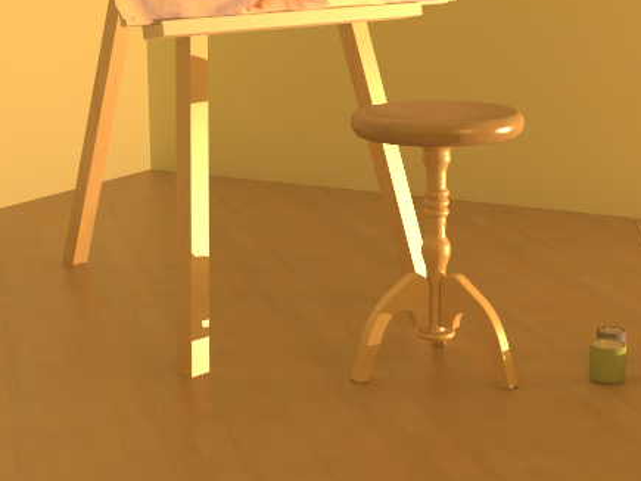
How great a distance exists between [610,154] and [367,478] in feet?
7.43

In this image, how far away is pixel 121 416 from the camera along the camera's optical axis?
99.4 inches

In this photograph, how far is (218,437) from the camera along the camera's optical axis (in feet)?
7.95

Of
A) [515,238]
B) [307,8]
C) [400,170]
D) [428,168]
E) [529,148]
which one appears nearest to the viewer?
[428,168]

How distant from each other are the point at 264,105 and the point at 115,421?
2.50 meters

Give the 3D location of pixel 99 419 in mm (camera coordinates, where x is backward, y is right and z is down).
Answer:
(-2509, -424, 343)

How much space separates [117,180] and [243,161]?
489 mm

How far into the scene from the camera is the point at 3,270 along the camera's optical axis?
11.9ft

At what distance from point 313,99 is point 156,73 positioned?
0.71 metres

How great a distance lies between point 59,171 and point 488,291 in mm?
1940

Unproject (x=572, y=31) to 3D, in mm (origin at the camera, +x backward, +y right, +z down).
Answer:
(-4208, 806, -669)

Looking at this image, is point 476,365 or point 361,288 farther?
point 361,288

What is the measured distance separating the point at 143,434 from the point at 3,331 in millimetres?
771

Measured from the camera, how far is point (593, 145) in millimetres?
4255

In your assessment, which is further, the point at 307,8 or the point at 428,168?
the point at 307,8

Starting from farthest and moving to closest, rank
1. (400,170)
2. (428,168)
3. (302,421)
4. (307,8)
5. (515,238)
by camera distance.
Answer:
(515,238), (400,170), (307,8), (428,168), (302,421)

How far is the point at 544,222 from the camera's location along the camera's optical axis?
4182 millimetres

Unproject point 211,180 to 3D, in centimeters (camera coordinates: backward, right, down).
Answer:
(-492, -41, -23)

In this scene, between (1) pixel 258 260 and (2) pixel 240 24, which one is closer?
(2) pixel 240 24

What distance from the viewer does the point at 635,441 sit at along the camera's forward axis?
2.41 meters

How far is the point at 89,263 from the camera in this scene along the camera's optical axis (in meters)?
3.70

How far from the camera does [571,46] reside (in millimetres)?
4223

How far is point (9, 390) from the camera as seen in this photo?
2.67 metres
